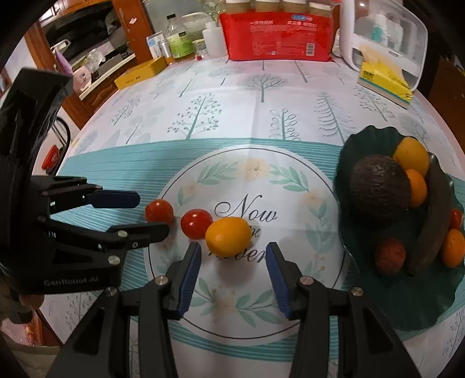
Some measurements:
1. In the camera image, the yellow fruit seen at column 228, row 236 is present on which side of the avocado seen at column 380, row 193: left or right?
left
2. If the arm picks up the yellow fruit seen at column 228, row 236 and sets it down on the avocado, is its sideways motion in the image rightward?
yes
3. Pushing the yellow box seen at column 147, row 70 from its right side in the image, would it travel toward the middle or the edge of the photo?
the edge
